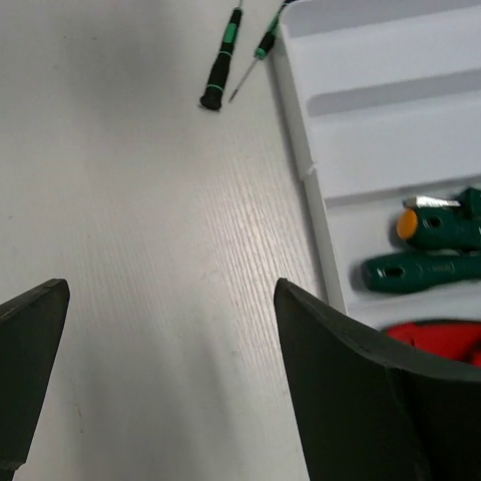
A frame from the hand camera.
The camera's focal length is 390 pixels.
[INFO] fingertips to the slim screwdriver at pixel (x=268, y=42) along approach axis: 27.2 cm
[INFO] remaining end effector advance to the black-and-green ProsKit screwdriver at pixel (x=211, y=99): 22.0 cm
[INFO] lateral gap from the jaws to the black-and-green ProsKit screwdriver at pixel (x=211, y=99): right by 2.6 cm
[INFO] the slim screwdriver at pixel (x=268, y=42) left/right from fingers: right by 7.6 cm
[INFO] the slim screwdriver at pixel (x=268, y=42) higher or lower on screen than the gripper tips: higher
